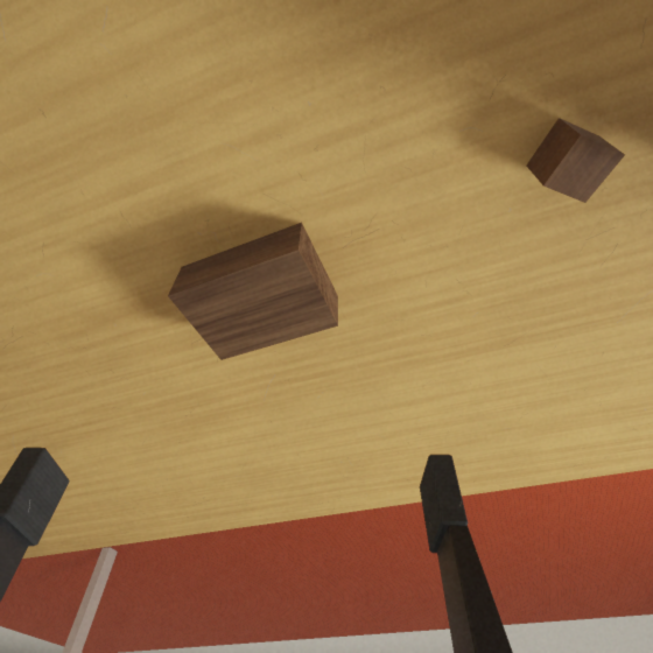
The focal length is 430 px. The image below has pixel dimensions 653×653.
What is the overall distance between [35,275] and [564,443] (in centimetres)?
39.6

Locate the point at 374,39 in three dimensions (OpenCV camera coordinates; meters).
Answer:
(0.019, -0.111, 0.164)

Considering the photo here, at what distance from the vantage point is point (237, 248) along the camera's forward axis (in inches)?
8.84

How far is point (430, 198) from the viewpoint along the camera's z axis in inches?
8.18

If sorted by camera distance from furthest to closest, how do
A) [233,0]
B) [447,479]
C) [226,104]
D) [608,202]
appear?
[608,202] → [226,104] → [233,0] → [447,479]

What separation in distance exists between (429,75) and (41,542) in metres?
0.616

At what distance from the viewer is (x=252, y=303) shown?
22.0cm

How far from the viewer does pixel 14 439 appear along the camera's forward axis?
355 millimetres

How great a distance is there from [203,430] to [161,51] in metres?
0.262

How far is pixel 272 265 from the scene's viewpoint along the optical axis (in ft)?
0.668

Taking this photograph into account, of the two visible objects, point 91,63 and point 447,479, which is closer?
point 447,479

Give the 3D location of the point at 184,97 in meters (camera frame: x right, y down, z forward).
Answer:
(-0.060, -0.097, 0.179)

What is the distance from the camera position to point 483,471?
14.91 inches

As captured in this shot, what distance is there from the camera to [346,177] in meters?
0.201

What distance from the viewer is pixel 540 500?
2.139 metres

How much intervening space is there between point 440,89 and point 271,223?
0.320 feet

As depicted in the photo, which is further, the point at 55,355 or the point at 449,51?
the point at 55,355
